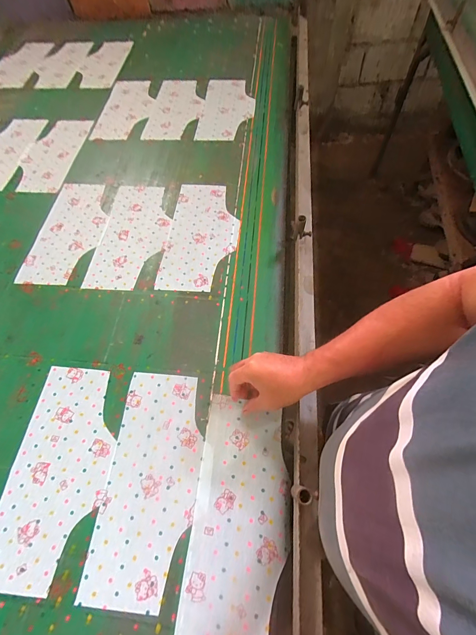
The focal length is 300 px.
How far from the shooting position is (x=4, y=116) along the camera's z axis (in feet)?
3.394

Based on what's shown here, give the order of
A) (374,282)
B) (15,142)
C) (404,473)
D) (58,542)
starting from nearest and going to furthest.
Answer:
(404,473)
(58,542)
(15,142)
(374,282)

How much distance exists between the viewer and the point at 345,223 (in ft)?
6.275

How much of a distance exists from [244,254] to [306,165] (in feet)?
1.187

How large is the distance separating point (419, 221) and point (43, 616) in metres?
2.210

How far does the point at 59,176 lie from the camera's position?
2.826 feet

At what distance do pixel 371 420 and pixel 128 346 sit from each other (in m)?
0.451

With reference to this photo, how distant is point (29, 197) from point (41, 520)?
30.77 inches

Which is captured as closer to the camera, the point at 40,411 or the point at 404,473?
the point at 404,473

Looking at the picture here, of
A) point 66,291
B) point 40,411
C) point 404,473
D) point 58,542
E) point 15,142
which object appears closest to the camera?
point 404,473

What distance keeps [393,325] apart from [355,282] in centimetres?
143.4

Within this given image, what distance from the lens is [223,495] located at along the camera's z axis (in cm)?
46.7

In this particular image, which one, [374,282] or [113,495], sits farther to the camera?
[374,282]

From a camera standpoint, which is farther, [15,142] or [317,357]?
[15,142]

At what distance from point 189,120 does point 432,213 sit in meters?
1.627

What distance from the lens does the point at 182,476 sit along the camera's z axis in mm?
484

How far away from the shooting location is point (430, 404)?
0.903ft

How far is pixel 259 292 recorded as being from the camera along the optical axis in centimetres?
63.6

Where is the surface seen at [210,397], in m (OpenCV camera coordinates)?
(-0.049, 0.143, 0.540)

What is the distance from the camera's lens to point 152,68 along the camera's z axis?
1.149 meters

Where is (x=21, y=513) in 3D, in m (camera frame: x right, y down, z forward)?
(-0.339, 0.306, 0.474)

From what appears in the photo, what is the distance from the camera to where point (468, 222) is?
49.98 inches

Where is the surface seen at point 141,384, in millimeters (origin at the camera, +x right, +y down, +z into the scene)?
(-179, 123, 559)
